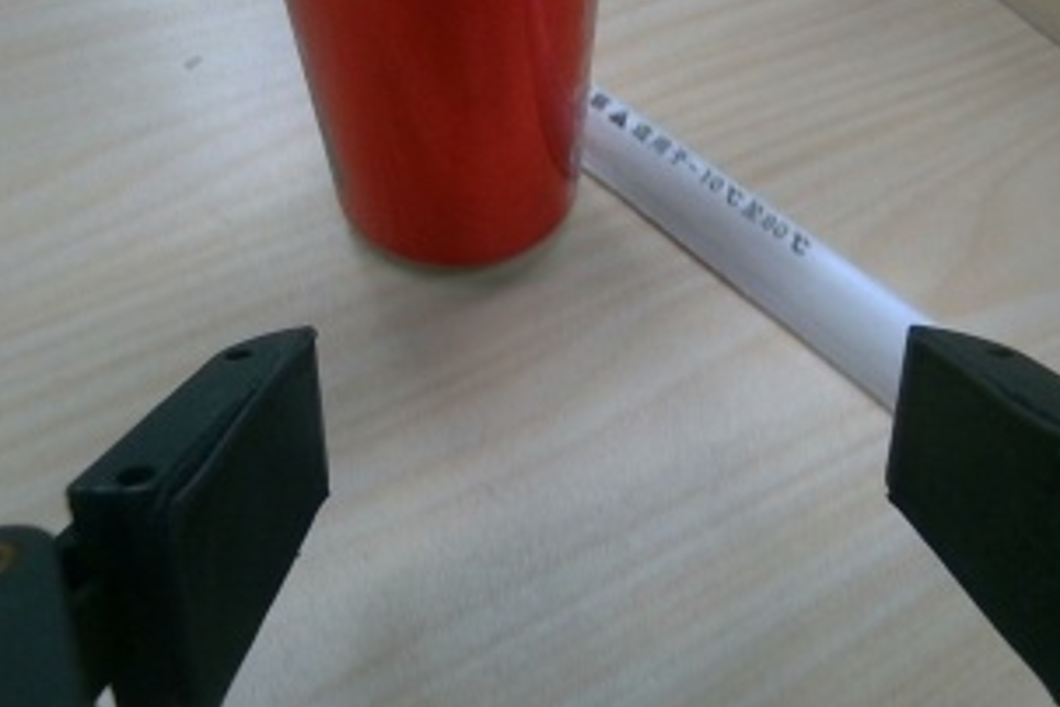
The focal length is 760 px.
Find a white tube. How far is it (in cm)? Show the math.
Position in the image: (750, 257)
Opposite edges: (722, 276), (776, 208)
Size in pixels = √((776 - 722)² + (276 - 208)²) = 87 px
Real size ≈ 1.9 cm
Distance = focal length · real size / size in pixels = 760 · 1.9 / 87 = 16.6 cm
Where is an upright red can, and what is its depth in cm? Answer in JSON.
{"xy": [435, 64], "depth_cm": 12.6}
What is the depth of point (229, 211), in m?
0.178
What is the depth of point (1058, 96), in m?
0.216
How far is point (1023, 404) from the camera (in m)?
0.076
